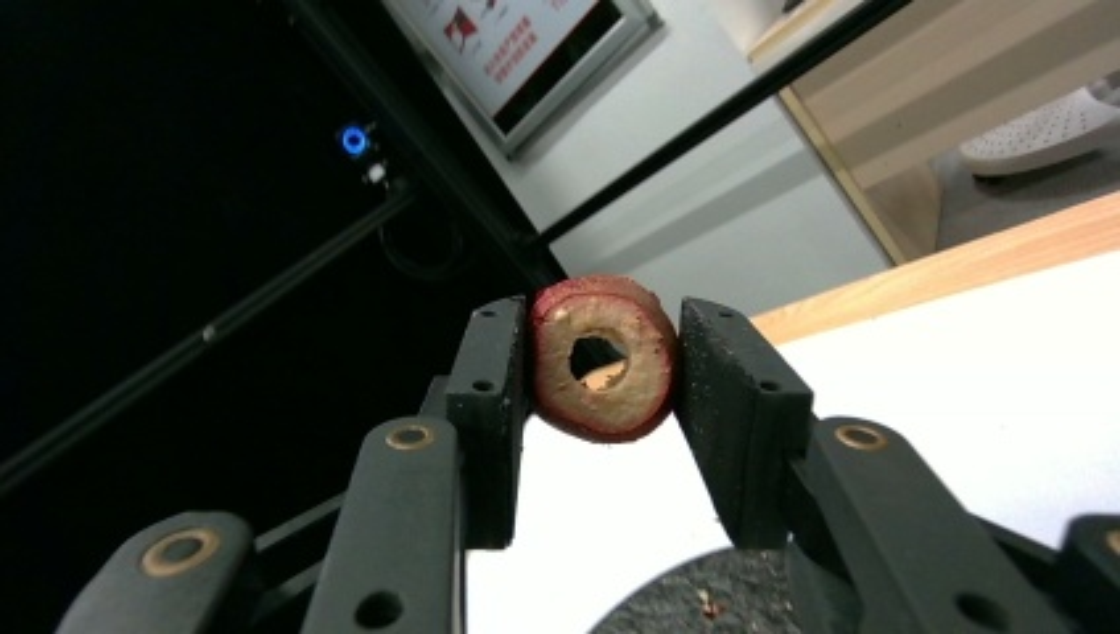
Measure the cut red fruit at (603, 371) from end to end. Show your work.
Actual size ≈ 3.1 cm
Opposite edges: (603, 276), (603, 439)
Size in the image = 439 − 276 = 163 px
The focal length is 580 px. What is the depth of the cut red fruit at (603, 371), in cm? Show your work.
Depth = focal length × actual size ÷ size in the image = 580 × 3.1 ÷ 163 = 11.0 cm
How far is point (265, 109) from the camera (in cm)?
143.7
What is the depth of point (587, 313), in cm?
10.3
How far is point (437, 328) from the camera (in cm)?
161.9
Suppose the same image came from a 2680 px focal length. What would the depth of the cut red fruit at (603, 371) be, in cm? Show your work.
Depth = focal length × actual size ÷ size in the image = 2680 × 3.1 ÷ 163 = 51.0 cm
